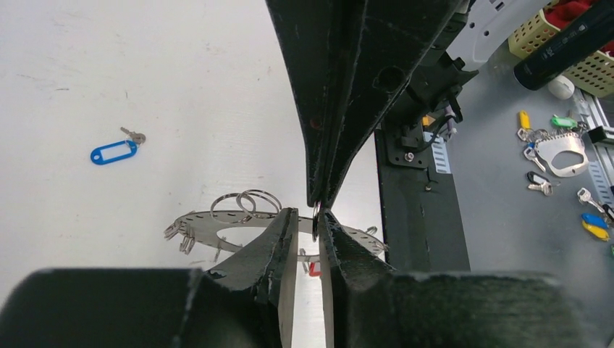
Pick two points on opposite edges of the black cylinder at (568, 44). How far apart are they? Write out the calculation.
True size ≈ 6.4 cm
Edge pixels: (559, 32), (581, 60)
Size in pixels = √((581 - 559)² + (60 - 32)²) = 36 px
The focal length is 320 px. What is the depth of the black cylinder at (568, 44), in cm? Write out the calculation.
Depth = focal length × true size / size in pixels = 320 × 6.4 / 36 = 56.9 cm
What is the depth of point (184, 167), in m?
0.38
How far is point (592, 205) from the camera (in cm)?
57.0
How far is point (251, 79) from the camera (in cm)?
46.1
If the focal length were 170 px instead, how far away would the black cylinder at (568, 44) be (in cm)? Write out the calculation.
Depth = focal length × true size / size in pixels = 170 × 6.4 / 36 = 30.2 cm
